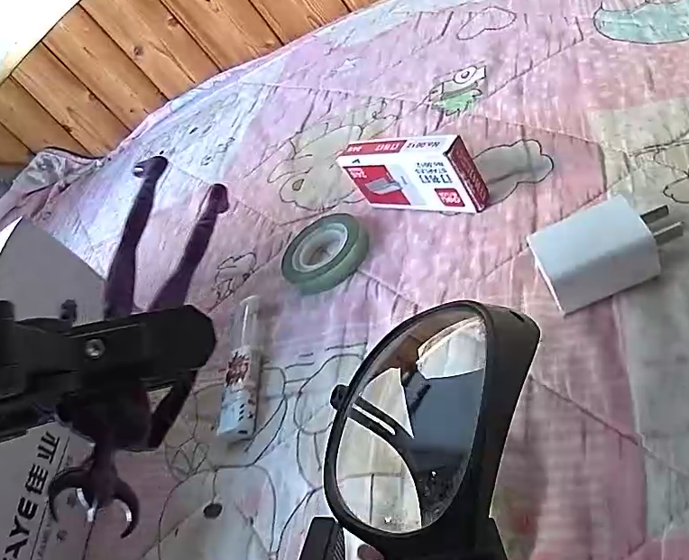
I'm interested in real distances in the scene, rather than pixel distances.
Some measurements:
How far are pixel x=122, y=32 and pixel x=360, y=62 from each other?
approximately 37.1 centimetres
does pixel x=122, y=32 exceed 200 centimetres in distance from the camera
no
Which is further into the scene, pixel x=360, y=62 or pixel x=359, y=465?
pixel x=360, y=62
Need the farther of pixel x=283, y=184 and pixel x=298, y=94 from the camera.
pixel x=298, y=94
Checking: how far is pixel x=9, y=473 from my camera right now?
approximately 23.7 centimetres
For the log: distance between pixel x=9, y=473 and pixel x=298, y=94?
approximately 37.9 centimetres
